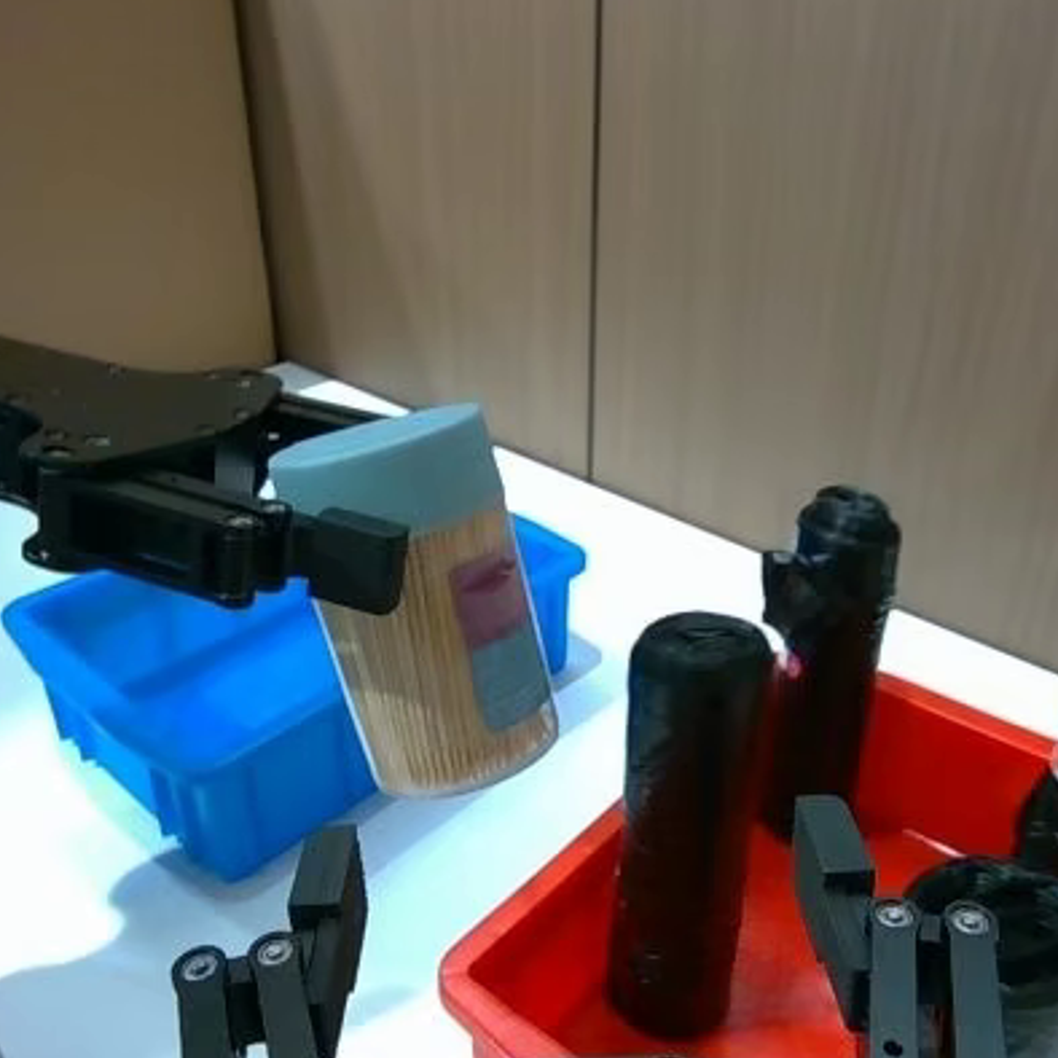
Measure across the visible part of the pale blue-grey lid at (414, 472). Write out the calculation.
Actual size ~ 4.5 cm
Edge pixels: (284, 500), (492, 456)
Apparent size = sqrt((492 - 284)**2 + (500 - 456)**2) = 213 px
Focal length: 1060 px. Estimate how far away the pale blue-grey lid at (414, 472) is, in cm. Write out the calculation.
Depth = focal length * actual size / apparent size = 1060 * 4.5 / 213 = 22.4 cm
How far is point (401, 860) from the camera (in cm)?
46.1
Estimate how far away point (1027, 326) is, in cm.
53.5
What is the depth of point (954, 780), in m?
0.45
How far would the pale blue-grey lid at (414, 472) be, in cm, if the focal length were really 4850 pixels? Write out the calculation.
Depth = focal length * actual size / apparent size = 4850 * 4.5 / 213 = 102.5 cm
